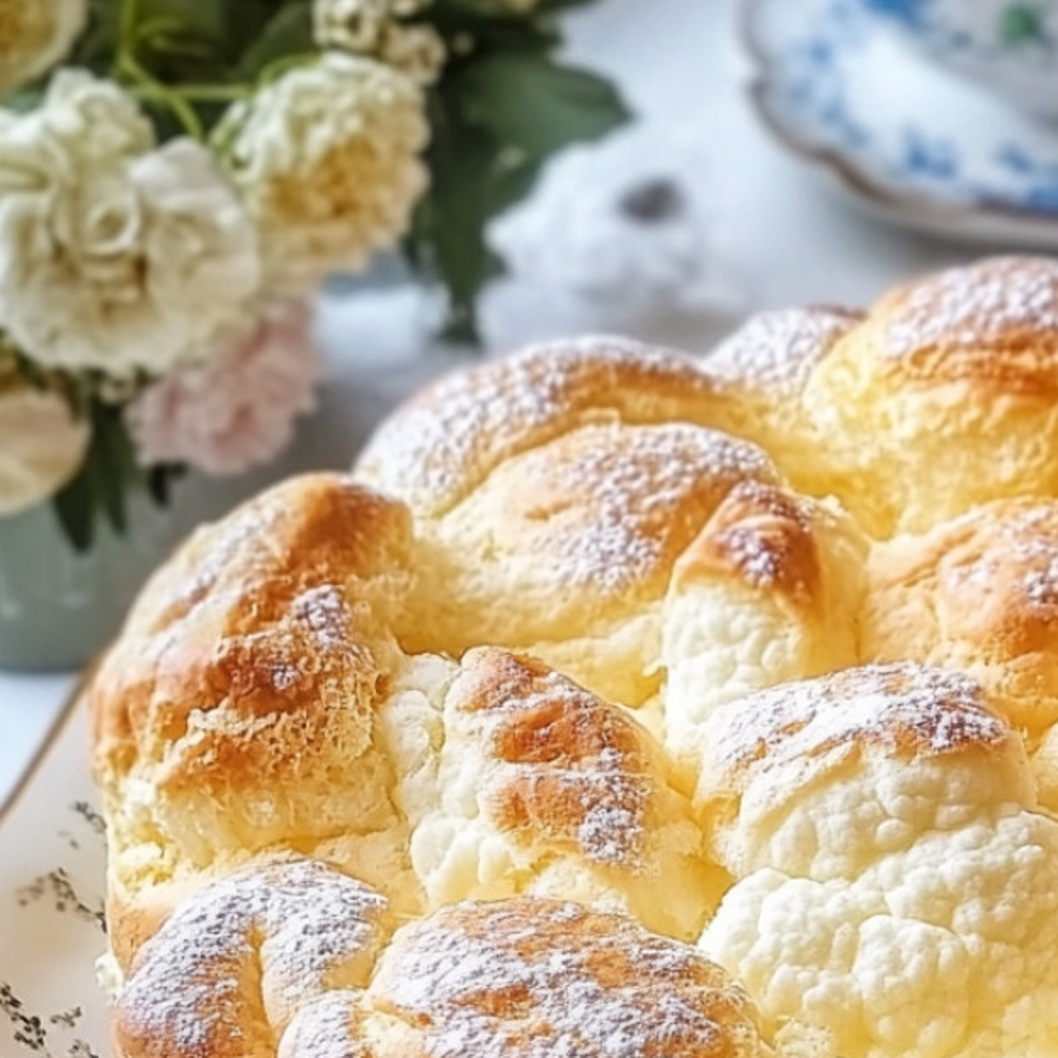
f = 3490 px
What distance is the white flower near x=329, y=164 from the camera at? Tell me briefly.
I'd say 26.4in.
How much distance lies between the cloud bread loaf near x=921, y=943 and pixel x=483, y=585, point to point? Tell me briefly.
Around 4.1in.
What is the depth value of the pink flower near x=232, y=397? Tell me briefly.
It's 27.0in away.
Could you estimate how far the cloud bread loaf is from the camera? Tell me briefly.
Its depth is about 20.3in.
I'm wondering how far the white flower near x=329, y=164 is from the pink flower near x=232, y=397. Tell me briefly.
Around 2.0in.
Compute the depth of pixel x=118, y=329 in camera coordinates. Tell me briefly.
Looks like 25.8in.
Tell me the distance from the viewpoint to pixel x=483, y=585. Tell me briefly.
The depth is 22.3in.
